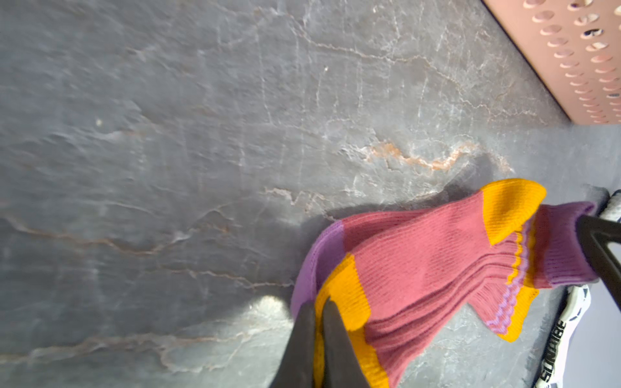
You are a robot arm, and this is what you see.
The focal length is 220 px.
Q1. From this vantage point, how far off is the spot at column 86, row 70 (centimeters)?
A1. 6.5 cm, roughly.

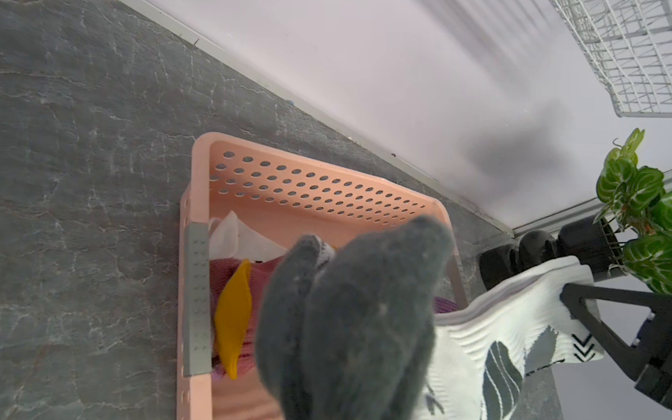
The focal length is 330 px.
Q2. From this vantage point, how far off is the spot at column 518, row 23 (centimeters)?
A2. 40.2 cm, roughly.

